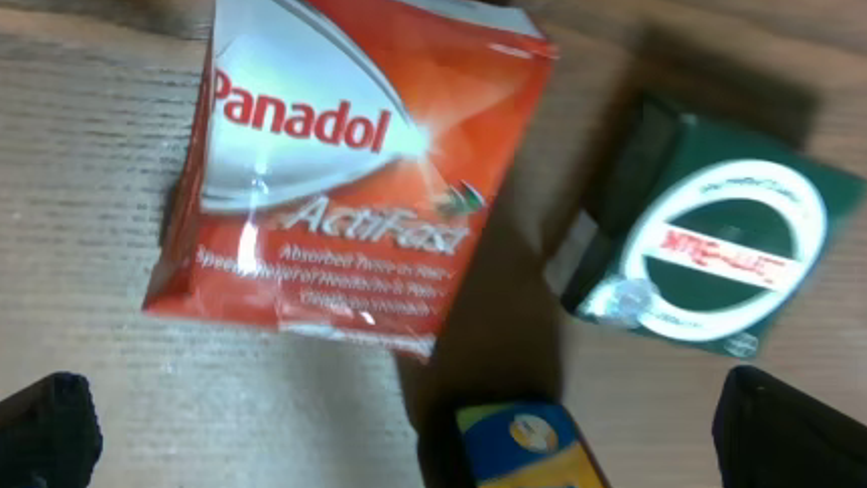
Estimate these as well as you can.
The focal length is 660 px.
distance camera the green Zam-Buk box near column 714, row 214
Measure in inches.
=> About 6.6in.
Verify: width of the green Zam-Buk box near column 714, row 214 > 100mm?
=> No.
